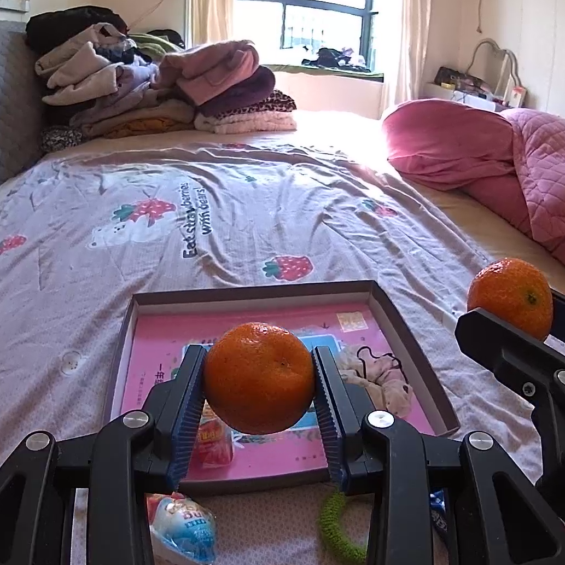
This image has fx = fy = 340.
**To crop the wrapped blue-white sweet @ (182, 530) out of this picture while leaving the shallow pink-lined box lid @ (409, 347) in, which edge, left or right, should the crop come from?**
Left.

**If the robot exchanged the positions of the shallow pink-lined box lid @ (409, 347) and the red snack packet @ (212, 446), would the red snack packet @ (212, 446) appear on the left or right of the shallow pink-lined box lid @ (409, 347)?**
Right.

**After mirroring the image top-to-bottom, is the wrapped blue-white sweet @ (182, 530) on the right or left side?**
Left.

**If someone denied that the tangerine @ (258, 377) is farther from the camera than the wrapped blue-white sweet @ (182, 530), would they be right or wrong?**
Right.

